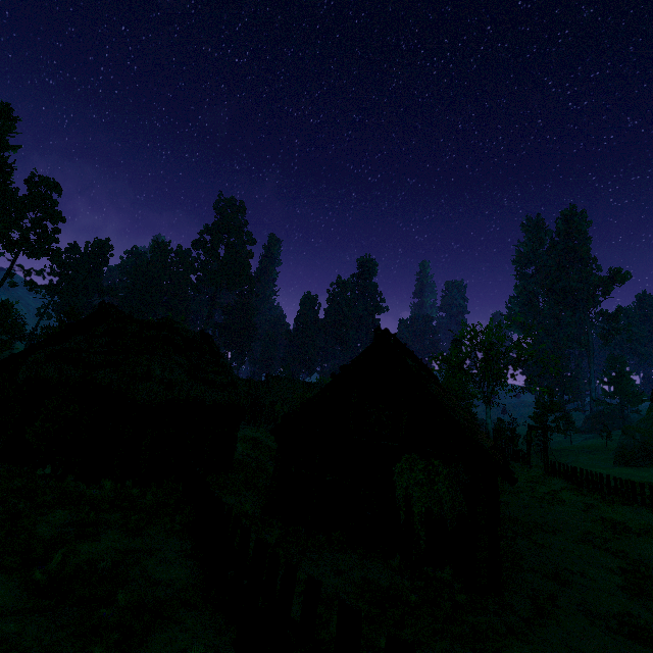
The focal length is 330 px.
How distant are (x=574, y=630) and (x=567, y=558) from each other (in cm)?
643

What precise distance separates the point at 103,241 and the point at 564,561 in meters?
91.8

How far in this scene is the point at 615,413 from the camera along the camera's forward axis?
74.9 meters

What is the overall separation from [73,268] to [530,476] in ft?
265

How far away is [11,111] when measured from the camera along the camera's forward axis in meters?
46.0

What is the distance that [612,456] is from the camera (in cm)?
4684

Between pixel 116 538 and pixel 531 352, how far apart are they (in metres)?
39.6

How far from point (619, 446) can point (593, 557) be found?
38371 millimetres

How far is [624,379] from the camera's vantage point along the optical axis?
67.6 metres

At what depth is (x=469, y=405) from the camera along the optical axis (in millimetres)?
59281

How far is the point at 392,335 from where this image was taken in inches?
564

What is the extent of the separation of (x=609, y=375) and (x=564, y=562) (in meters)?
78.7

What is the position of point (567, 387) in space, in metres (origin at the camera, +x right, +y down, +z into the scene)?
(57.83, 14.55, 78.25)

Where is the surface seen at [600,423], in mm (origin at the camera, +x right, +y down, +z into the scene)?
(63611, 22625, 75812)

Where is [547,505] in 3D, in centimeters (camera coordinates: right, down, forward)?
(1386, 1123, 2048)

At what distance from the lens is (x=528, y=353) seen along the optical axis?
3606 cm

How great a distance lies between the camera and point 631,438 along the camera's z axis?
41.2 meters

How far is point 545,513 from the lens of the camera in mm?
19562
